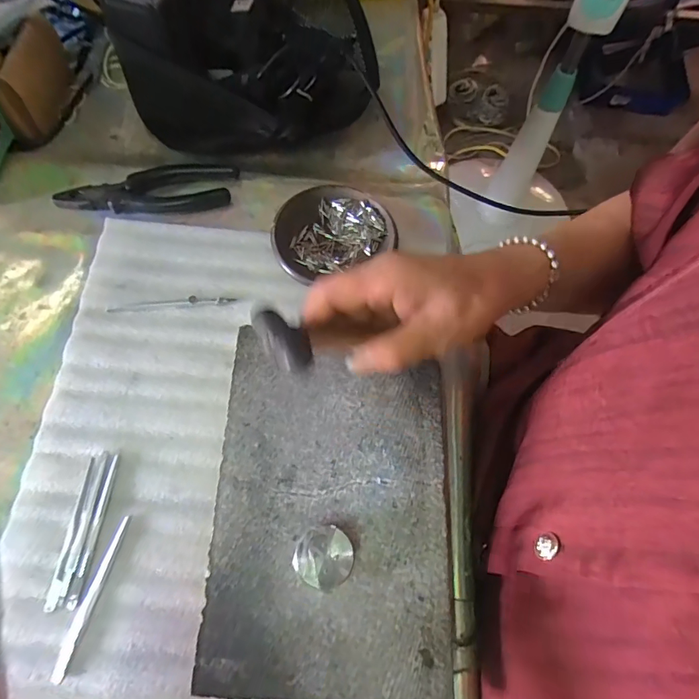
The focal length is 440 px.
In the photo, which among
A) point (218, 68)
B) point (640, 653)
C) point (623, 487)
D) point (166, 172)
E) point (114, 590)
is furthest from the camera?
point (218, 68)

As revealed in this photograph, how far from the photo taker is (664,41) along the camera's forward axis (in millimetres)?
1141

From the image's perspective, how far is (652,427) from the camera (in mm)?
200

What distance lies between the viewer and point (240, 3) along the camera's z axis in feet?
1.52

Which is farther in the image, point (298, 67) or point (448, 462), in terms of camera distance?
point (298, 67)

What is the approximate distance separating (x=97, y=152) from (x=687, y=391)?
1.827ft

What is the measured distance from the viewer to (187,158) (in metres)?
0.46

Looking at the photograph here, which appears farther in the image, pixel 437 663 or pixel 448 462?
pixel 448 462

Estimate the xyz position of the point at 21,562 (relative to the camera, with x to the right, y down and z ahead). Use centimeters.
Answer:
(-23.1, 15.0, 31.1)

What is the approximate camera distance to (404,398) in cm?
31.7

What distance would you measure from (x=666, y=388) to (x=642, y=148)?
4.421ft

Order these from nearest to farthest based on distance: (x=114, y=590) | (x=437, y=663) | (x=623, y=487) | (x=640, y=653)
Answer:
(x=640, y=653)
(x=623, y=487)
(x=437, y=663)
(x=114, y=590)

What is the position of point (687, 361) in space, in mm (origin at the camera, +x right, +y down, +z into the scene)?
(150, 5, 195)

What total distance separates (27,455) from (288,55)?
17.87 inches

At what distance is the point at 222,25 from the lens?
0.47 m

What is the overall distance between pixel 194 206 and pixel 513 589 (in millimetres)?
408

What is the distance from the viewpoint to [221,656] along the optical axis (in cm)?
25.5

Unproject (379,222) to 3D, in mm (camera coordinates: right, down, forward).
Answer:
(28, -121, 418)

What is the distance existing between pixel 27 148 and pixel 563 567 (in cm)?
60.2

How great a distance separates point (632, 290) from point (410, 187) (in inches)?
9.94

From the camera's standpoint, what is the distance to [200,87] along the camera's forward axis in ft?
1.37

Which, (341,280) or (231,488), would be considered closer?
(341,280)

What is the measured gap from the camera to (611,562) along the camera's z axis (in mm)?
205
